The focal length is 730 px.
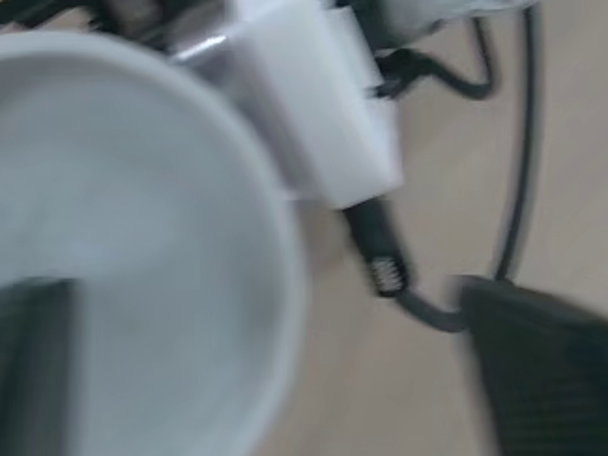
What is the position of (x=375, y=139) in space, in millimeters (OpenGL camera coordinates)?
(12, 15, -127)

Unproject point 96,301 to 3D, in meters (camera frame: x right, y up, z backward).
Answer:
(-0.031, -0.011, -0.106)

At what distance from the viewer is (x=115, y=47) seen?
0.092m

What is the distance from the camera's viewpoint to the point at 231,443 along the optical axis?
107mm

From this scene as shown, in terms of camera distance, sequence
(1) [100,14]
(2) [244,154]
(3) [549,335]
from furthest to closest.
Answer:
(1) [100,14] → (2) [244,154] → (3) [549,335]

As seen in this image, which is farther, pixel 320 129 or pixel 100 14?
pixel 100 14

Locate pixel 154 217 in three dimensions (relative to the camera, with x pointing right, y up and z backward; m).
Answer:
(-0.022, 0.002, -0.108)

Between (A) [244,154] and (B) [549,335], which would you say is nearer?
(B) [549,335]

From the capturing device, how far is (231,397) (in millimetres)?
109

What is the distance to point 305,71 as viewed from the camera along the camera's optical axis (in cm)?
12.2

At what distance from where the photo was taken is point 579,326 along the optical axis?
8.1cm

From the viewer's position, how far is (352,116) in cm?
12.5

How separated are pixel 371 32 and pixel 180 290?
0.113m

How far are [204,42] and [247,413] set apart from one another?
0.060 m

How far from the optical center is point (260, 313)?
0.110 metres

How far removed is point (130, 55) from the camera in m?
0.093

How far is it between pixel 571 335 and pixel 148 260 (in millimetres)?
58

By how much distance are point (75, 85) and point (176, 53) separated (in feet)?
0.100

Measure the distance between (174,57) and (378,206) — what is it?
0.179ft

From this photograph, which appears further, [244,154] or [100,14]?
[100,14]

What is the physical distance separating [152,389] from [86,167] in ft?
0.114

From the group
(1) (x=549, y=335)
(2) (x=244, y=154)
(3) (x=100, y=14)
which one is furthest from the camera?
(3) (x=100, y=14)

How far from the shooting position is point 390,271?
0.162 m
